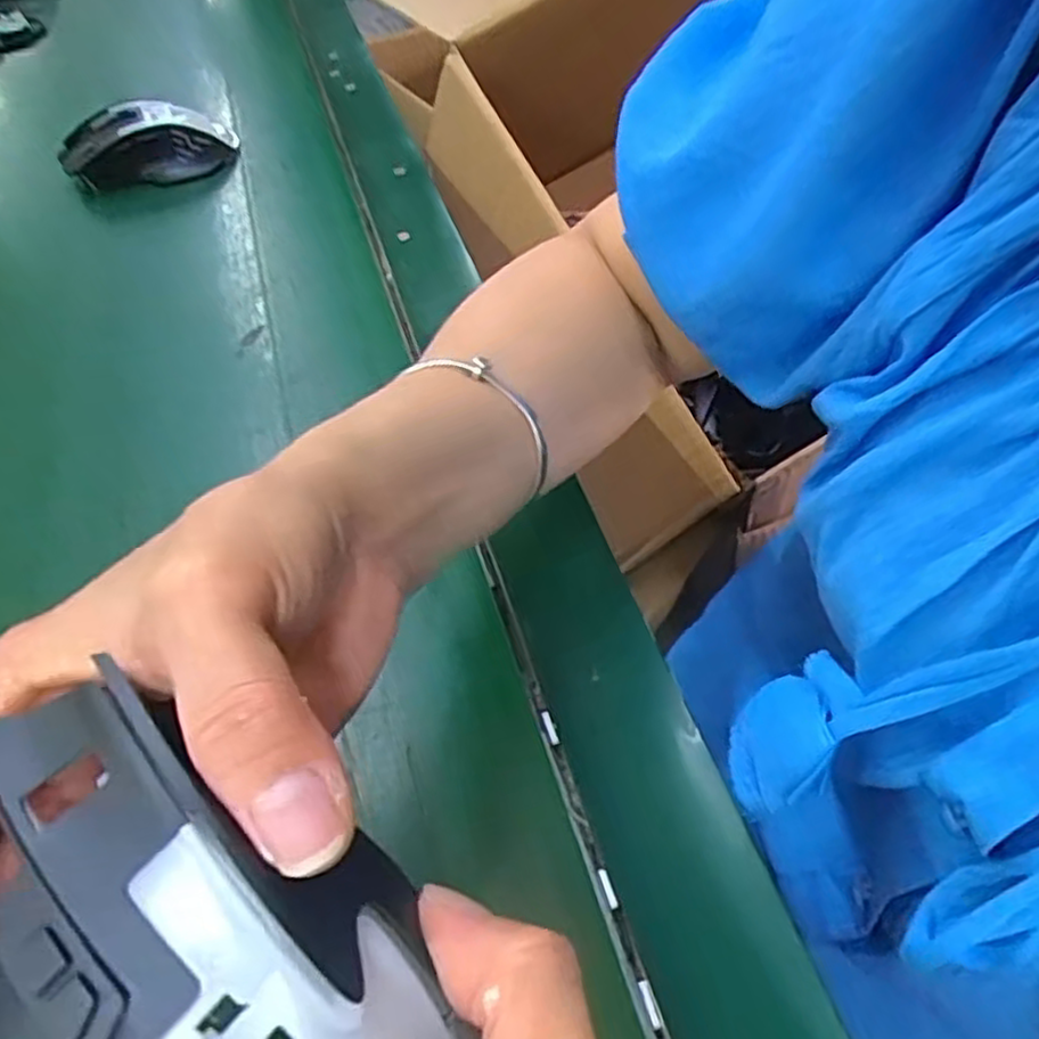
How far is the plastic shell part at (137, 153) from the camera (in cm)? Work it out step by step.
Opposite edges: (57, 156), (238, 138)
Physical size ~ 12.8 cm
Apparent size = sqrt((238 - 57)**2 + (156 - 138)**2) = 182 px
Focal length ~ 820 px
Distance from the camera = focal length * physical size / apparent size = 820 * 12.8 / 182 = 57.7 cm
